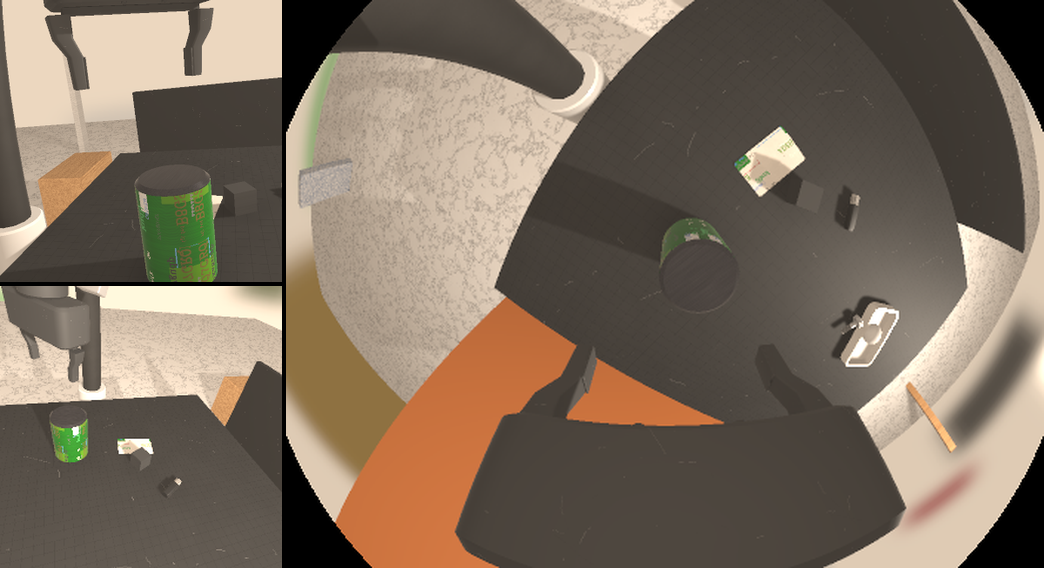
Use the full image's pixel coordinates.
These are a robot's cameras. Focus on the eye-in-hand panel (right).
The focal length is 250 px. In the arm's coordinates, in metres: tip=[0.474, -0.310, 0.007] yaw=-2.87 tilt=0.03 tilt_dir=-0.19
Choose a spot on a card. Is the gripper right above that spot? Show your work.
Card: pixel (769, 162)
Going straight down, the gripper lands at: (675, 284)
Offset right in the picture ~ 0.117 m
Offset up in the picture ~ 0.121 m
Picture right, in the arm's axes = (cos(yaw), sin(yaw)) = (cos(-2.87), sin(-2.87)) = (-0.963, -0.268)
Picture up, in the arm's axes = (-sin(yaw), cos(yaw)) = (0.268, -0.963)
Move = offset right * picture right + offset up * picture up = 0.117 * (-0.963, -0.268) + 0.121 * (0.268, -0.963) = (-0.080, -0.148) m
New position = tip + move = (0.474, -0.310) + (-0.080, -0.148) = (0.394, -0.458) m
Distance to move = sqrt((-0.080)**2 + (-0.148)**2) = 0.168 m
Lined up (within 0.02 m)? 0.168 >= 0.02, so no
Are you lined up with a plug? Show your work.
Plug: pixel (852, 213)
Going straight down, the gripper lands at: (675, 284)
Offset right in the picture ~ 0.252 m
Offset up in the picture ~ 0.073 m
Picture right, in the arm's axes = (cos(yaw), sin(yaw)) = (cos(-2.87), sin(-2.87)) = (-0.963, -0.268)
Picture up, in the arm's axes = (-sin(yaw), cos(yaw)) = (0.268, -0.963)
Move = offset right * picture right + offset up * picture up = 0.252 * (-0.963, -0.268) + 0.073 * (0.268, -0.963) = (-0.223, -0.138) m
New position = tip + move = (0.474, -0.310) + (-0.223, -0.138) = (0.251, -0.448) m
Distance to move = sqrt((-0.223)**2 + (-0.138)**2) = 0.262 m
Lined up (within 0.02 m)? 0.262 >= 0.02, so no
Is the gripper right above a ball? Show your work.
Ball: pixel (873, 333)
Going straight down, the gripper lands at: (675, 284)
Offset right in the picture ~ 0.366 m
Offset up in the picture ~ -0.122 m
Picture right, in the arm's axes = (cos(yaw), sin(yaw)) = (cos(-2.87), sin(-2.87)) = (-0.963, -0.268)
Picture up, in the arm's axes = (-sin(yaw), cos(yaw)) = (0.268, -0.963)
Move = offset right * picture right + offset up * picture up = 0.366 * (-0.963, -0.268) + (-0.122) * (0.268, -0.963) = (-0.385, 0.019) m
New position = tip + move = (0.474, -0.310) + (-0.385, 0.019) = (0.089, -0.291) m
Distance to move = sqrt((-0.385)**2 + 0.019**2) = 0.385 m
Lined up (within 0.02 m)? 0.385 >= 0.02, so no
